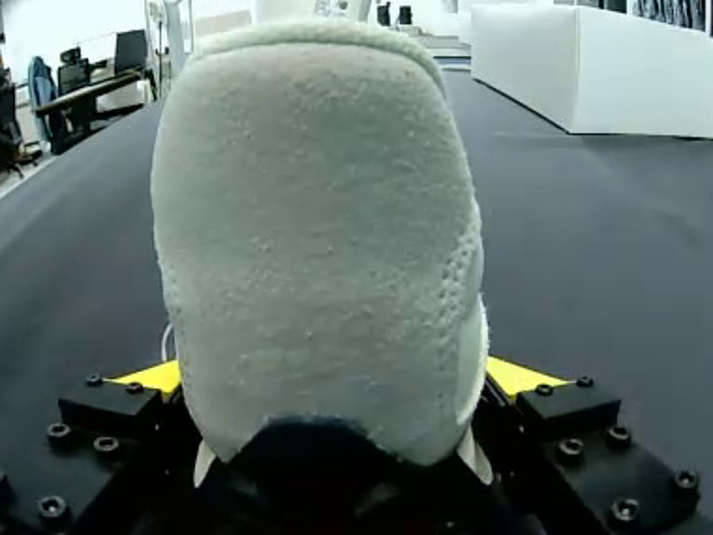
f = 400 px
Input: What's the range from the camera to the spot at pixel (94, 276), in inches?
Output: 8.0 in
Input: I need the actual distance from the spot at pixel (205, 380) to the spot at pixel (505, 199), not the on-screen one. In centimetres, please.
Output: 23.8 cm
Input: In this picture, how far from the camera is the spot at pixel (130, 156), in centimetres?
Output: 39.4 cm
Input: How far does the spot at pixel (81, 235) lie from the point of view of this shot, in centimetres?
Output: 24.6 cm
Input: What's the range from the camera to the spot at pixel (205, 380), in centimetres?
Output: 6.5 cm
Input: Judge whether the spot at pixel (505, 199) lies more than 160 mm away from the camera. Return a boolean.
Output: true
